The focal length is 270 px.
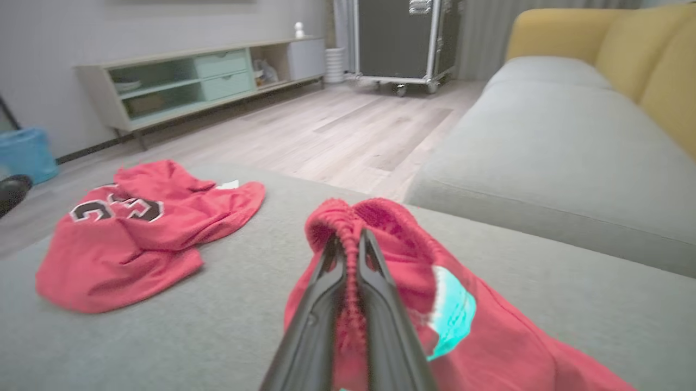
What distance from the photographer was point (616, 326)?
8.57 inches

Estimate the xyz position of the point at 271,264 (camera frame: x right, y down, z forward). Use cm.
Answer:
(-8.4, 5.1, 29.3)

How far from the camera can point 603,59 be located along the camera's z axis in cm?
159.6

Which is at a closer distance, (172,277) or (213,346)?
(213,346)

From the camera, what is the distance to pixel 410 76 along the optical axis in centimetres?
233.0

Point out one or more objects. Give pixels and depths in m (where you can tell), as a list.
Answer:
- jersey (141, 233): 0.280 m
- red fabric (391, 228)
- low sideboard (201, 75): 1.803 m

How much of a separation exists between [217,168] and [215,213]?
0.242m

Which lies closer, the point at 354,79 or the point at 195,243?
the point at 195,243

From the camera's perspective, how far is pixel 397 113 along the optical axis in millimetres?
2059

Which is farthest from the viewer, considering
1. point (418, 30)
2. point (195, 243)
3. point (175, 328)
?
point (418, 30)

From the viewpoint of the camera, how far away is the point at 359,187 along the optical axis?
119.0cm

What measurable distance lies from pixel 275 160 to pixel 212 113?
50.39 inches

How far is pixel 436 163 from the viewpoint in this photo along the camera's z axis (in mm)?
579

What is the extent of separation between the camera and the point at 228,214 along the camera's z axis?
36.0cm

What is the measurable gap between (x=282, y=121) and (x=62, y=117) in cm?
131.2

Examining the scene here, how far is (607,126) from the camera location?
66.3 cm

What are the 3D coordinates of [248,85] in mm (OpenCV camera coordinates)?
(-799, -1054, 2124)

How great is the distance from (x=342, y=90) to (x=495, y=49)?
5.507 feet
